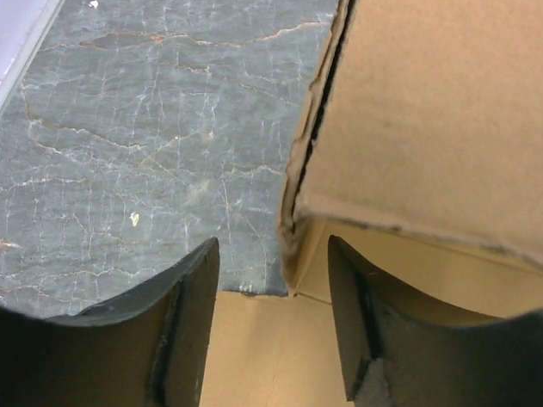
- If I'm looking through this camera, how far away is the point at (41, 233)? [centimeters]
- Roughly 25.8 centimeters.
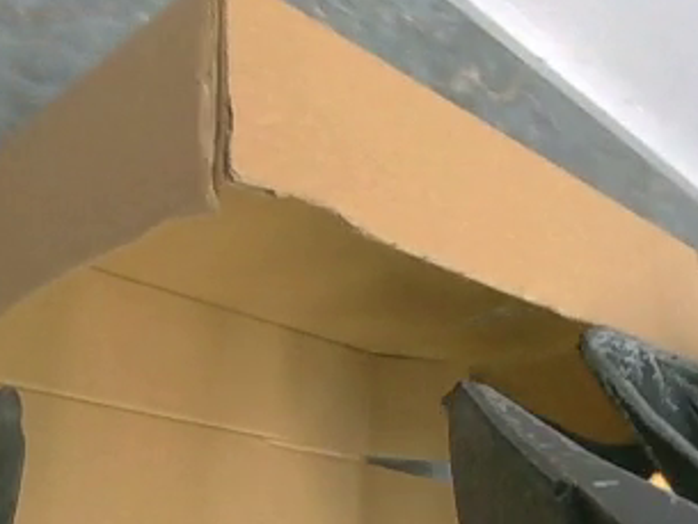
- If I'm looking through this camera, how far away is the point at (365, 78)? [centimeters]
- Roughly 24.7 centimeters.
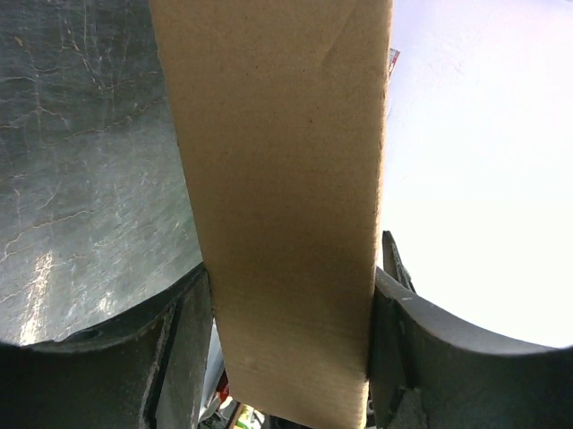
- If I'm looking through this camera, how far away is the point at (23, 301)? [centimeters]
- Roughly 19.1 centimeters.
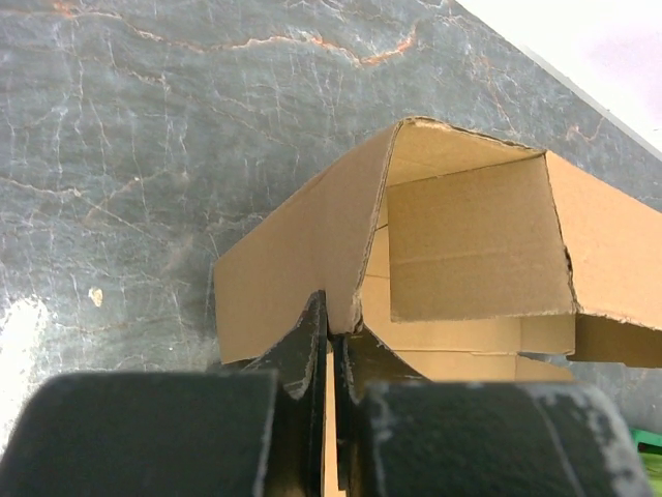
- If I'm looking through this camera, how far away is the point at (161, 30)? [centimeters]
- Roughly 24.5 centimeters.
